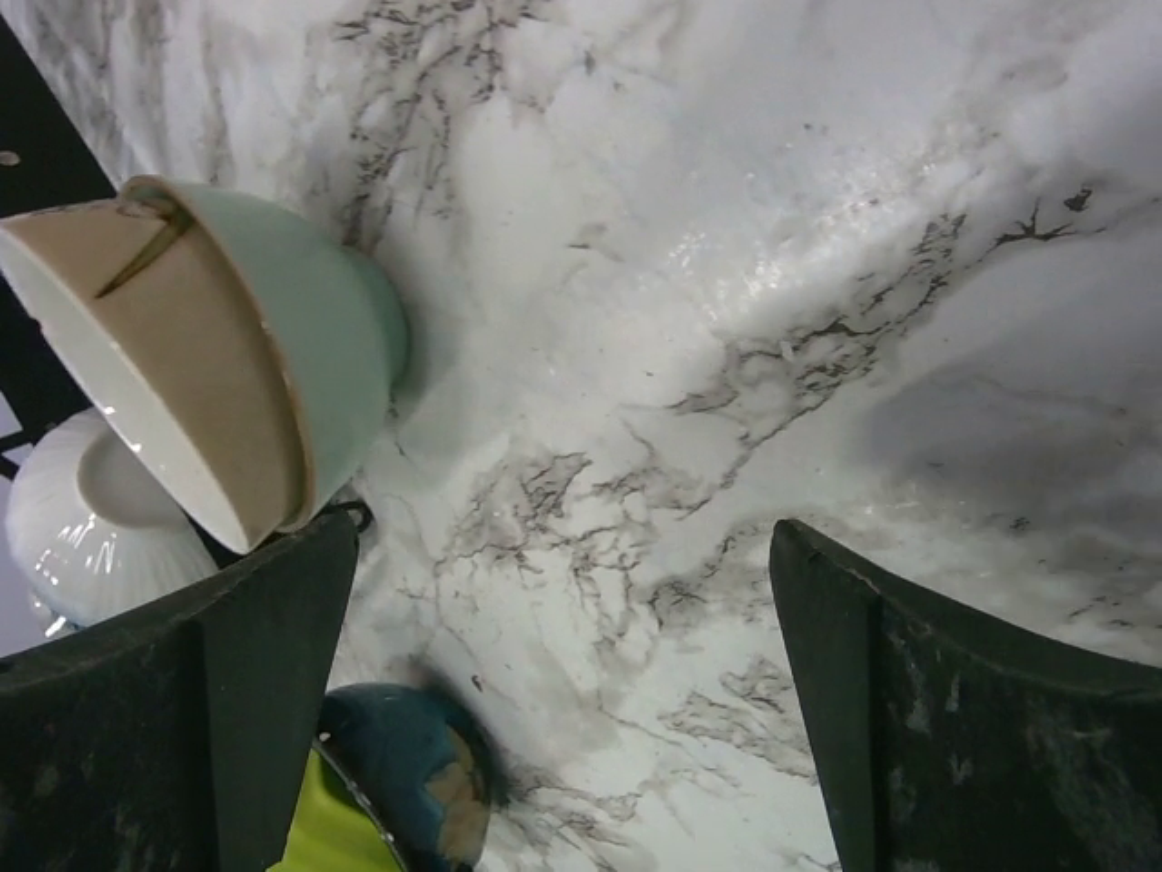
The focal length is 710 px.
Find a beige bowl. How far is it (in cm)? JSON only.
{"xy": [158, 335], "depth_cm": 17.3}
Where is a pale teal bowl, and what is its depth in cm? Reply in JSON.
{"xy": [329, 304], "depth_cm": 21.4}
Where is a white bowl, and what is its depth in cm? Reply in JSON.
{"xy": [102, 544], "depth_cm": 29.4}
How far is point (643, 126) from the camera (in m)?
0.16
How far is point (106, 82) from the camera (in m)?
0.35
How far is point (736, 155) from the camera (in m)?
0.15
